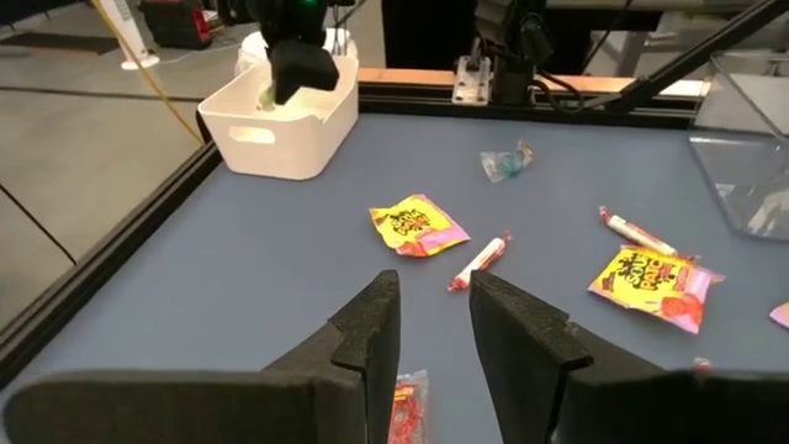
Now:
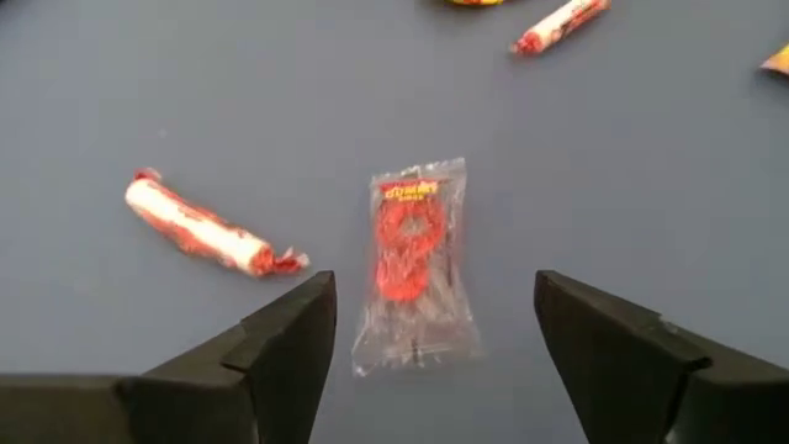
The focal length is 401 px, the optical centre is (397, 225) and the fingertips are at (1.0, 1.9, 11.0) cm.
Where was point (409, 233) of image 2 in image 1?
[400, 422]
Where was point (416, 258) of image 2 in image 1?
[405, 437]
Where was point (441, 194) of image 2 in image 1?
[415, 394]
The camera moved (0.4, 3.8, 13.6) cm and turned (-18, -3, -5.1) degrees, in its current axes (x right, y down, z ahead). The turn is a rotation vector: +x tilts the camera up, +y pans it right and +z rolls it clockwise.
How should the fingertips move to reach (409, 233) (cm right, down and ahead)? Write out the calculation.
Same point in image 1: (400, 422)
Lens distortion: small
Corrected for the turn = (400, 422) rotated by (18, 3, 5.1) degrees = (409, 283)
Shift in y = 283 - 233 = 50 px
Pixels from centre = 283 - 225 = 58 px
Depth = (focal length * move down - pixels from centre * move ahead) / shift = (401 * 3.8 - 58 * 13.6) / 50 = (1523.8 - 788.8) / 50 = 735 / 50 = 14.7 cm
Right of the camera = (x - centre x) * depth / focal length = (409 - 397) * 14.7 / 401 = 0.4 cm
Down from the camera = (y - centre y) * depth / focal length = (233 - 225) * 14.7 / 401 = 0.3 cm
Offset = (right, down, depth) - fingertips = (0.4, 0.3, 14.7) - (1.0, 1.9, 11.0) = (-0.6, -1.6, 3.7) cm
Is that point where the fingertips would close? no
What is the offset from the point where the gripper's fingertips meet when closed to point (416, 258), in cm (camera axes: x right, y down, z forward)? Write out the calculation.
Same point in image 1: (405, 437)
Lens distortion: small
Corrected for the turn = (405, 437) rotated by (18, 3, 5.1) degrees = (413, 296)
Shift in y = 296 - 258 = 38 px
Pixels from centre = 296 - 225 = 71 px
Depth = (focal length * move down - pixels from centre * move ahead) / shift = (401 * 3.8 - 71 * 13.6) / 38 = (1523.8 - 965.6) / 38 = 558.2 / 38 = 14.7 cm
Right of the camera = (x - centre x) * depth / focal length = (416 - 397) * 14.7 / 401 = 0.7 cm
Down from the camera = (y - centre y) * depth / focal length = (258 - 225) * 14.7 / 401 = 1.2 cm
Offset = (right, down, depth) - fingertips = (0.7, 1.2, 14.7) - (1.0, 1.9, 11.0) = (-0.3, -0.7, 3.7) cm
Is that point where the fingertips would close? no
